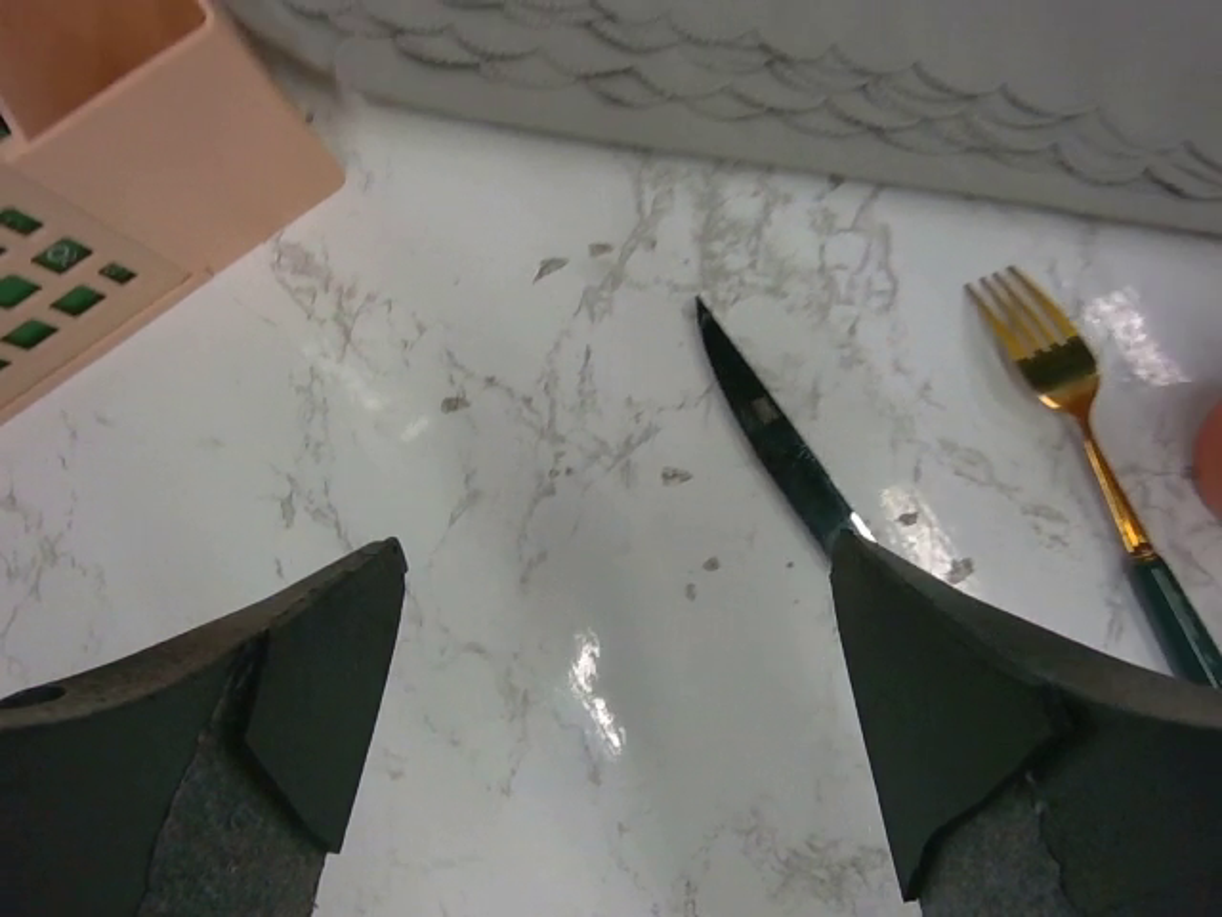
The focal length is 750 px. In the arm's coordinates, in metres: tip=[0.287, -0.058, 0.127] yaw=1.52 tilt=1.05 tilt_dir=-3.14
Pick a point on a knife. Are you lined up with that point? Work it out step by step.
Knife: pixel (783, 449)
Going straight down, the gripper lands at: (648, 568)
Error right in the image ≈ 0.049 m
Error up in the image ≈ 0.041 m
Image right, in the arm's axes = (cos(yaw), sin(yaw)) = (cos(1.52), sin(1.52)) = (0.051, 0.999)
Image up, in the arm's axes = (-sin(yaw), cos(yaw)) = (-0.999, 0.051)
Move = error right * image right + error up * image up = 0.049 * (0.051, 0.999) + 0.041 * (-0.999, 0.051) = (-0.038, 0.051) m
Goal = tip + move = (0.287, -0.058) + (-0.038, 0.051) = (0.249, -0.007) m
Length of the move = sqrt((-0.038)^2 + 0.051^2) = 0.064 m
Lined up (within 0.02 m)? 0.064 >= 0.02, so no
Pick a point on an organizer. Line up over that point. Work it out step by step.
Organizer: pixel (155, 153)
Going straight down, the gripper lands at: (648, 568)
Error right in the image ≈ -0.145 m
Error up in the image ≈ 0.124 m
Image right, in the arm's axes = (cos(yaw), sin(yaw)) = (cos(1.52), sin(1.52)) = (0.051, 0.999)
Image up, in the arm's axes = (-sin(yaw), cos(yaw)) = (-0.999, 0.051)
Move = error right * image right + error up * image up = -0.145 * (0.051, 0.999) + 0.124 * (-0.999, 0.051) = (-0.131, -0.139) m
Goal = tip + move = (0.287, -0.058) + (-0.131, -0.139) = (0.156, -0.197) m
Length of the move = sqrt((-0.131)^2 + (-0.139)^2) = 0.191 m
Lined up before the move (within 0.02 m)? 0.191 >= 0.02, so no
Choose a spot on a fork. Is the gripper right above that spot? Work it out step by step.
Fork: pixel (1041, 342)
Going straight down, the gripper lands at: (648, 568)
Error right in the image ≈ 0.138 m
Error up in the image ≈ 0.076 m
Image right, in the arm's axes = (cos(yaw), sin(yaw)) = (cos(1.52), sin(1.52)) = (0.051, 0.999)
Image up, in the arm's axes = (-sin(yaw), cos(yaw)) = (-0.999, 0.051)
Move = error right * image right + error up * image up = 0.138 * (0.051, 0.999) + 0.076 * (-0.999, 0.051) = (-0.069, 0.142) m
Goal = tip + move = (0.287, -0.058) + (-0.069, 0.142) = (0.218, 0.084) m
Length of the move = sqrt((-0.069)^2 + 0.142^2) = 0.158 m
Lined up (within 0.02 m)? 0.158 >= 0.02, so no
